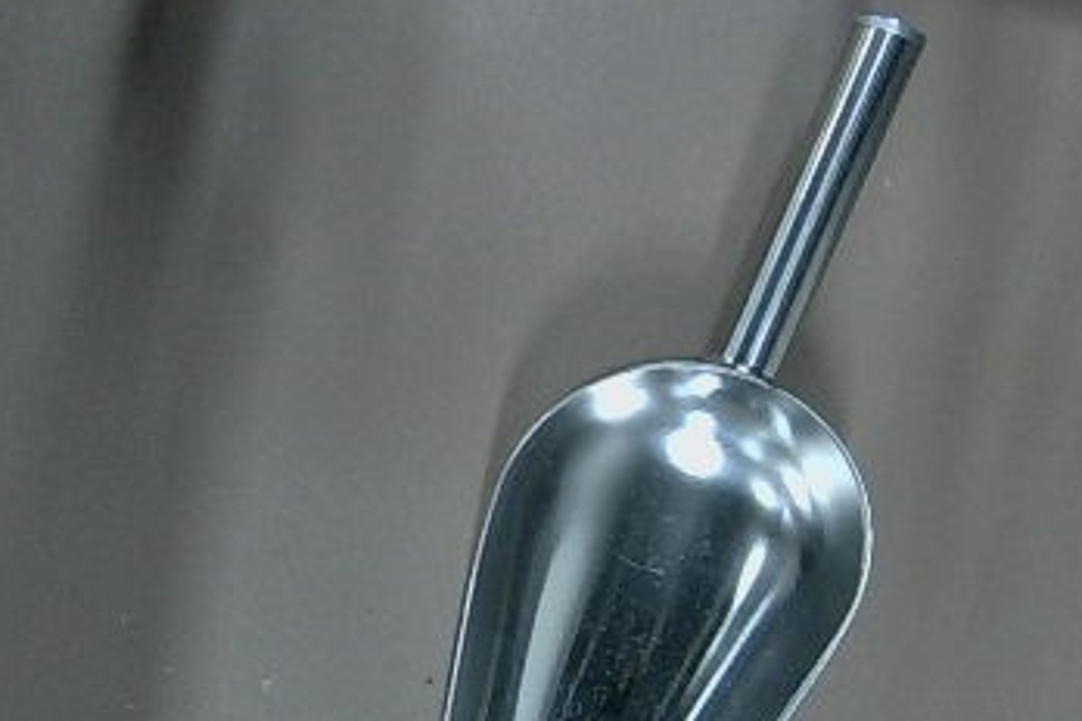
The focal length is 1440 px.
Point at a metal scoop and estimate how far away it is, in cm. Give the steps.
Pixel: (676, 539)
Opposite edges: (610, 377), (868, 532)
Size in pixels = √((868 - 610)² + (532 - 377)²) = 301 px
Real size ≈ 7.6 cm
Depth = focal length · real size / size in pixels = 1440 · 7.6 / 301 = 36.4 cm
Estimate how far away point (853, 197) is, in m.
0.36
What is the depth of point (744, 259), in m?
0.41
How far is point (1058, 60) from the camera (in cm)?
41.0
